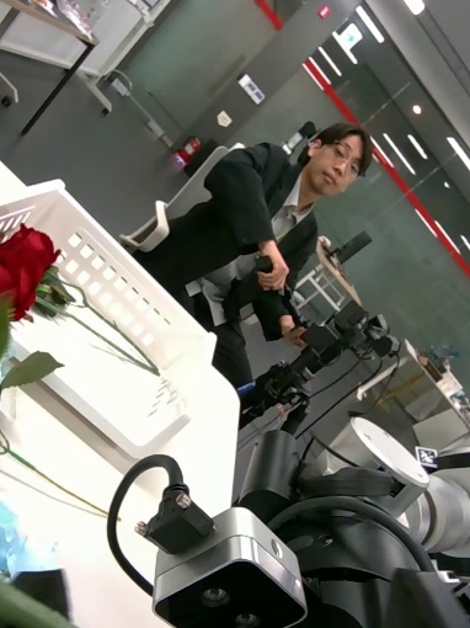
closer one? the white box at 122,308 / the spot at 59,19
The white box at 122,308.
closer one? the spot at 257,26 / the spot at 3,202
The spot at 3,202.
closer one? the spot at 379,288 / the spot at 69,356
The spot at 69,356.
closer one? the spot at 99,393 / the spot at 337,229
The spot at 99,393.
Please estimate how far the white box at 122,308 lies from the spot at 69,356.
0.17 meters.
